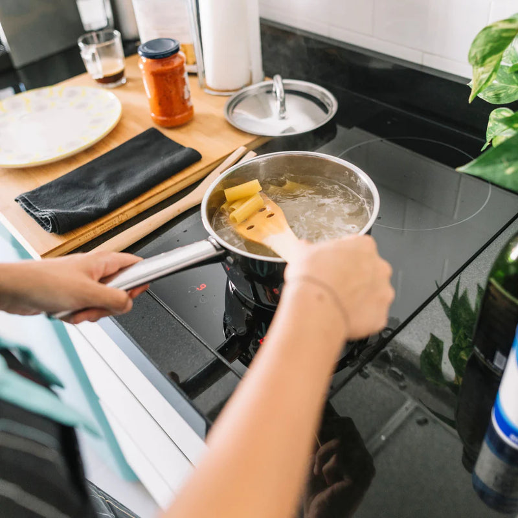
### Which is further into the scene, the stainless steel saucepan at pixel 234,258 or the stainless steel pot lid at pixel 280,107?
Farther: the stainless steel pot lid

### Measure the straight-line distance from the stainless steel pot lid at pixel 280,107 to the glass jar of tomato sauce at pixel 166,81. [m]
About 0.159 meters.

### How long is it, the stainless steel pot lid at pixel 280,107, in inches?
I'd guess 6.3 inches.

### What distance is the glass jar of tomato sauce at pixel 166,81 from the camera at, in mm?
Around 1044 millimeters.

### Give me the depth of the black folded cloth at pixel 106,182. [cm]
Looks like 98.2 centimeters.

